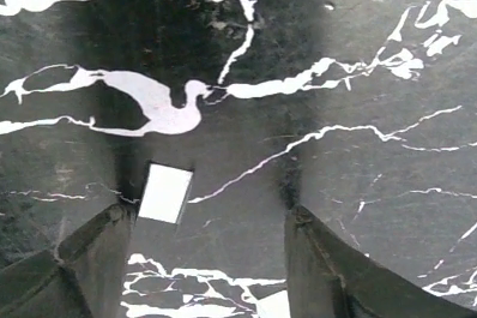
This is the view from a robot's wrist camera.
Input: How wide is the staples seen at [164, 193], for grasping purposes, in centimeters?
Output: around 1.3 centimeters
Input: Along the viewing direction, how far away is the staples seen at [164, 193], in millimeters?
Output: around 148 millimeters
